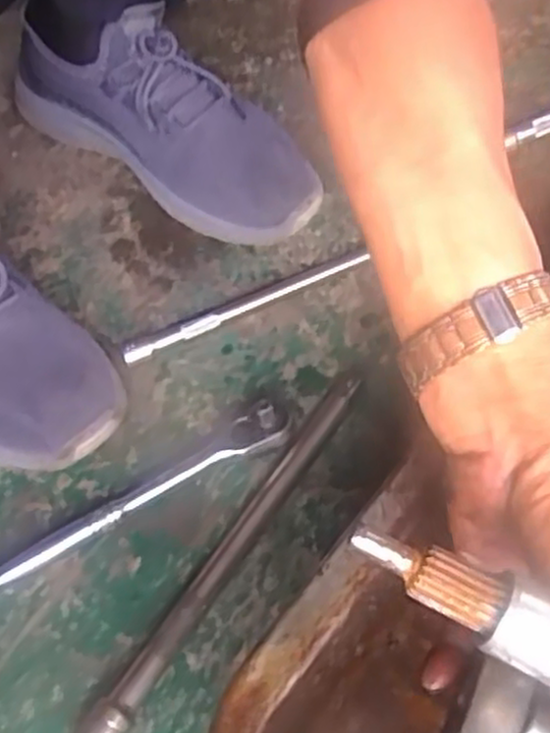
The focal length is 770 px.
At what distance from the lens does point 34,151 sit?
59.5cm

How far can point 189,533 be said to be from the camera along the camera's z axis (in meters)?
0.44

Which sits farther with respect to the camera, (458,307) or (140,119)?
(140,119)

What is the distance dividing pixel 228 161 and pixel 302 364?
0.15 metres

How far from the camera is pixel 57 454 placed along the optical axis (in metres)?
0.43

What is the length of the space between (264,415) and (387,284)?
0.510 ft

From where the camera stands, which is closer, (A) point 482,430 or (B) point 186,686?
(A) point 482,430

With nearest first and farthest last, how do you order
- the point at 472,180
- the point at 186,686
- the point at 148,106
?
1. the point at 472,180
2. the point at 186,686
3. the point at 148,106

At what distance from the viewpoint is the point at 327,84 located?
1.021 feet

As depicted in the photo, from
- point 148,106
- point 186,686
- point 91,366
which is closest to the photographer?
point 186,686

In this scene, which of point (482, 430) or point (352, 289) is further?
point (352, 289)

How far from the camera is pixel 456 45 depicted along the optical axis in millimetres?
287

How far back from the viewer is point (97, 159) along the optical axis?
1.932 ft

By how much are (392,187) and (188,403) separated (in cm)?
22.8

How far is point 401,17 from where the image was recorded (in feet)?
0.94

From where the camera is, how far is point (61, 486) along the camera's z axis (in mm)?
452

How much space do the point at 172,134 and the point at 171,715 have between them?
35.4 cm

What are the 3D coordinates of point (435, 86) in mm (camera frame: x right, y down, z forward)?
(60, -104, 286)

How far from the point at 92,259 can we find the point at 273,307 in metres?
0.14

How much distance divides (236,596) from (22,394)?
0.548 feet

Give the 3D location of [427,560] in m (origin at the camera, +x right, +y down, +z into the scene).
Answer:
(0.048, 0.062, 0.244)

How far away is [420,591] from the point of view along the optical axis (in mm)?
243

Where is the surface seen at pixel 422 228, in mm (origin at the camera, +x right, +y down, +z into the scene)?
(56, -52, 292)
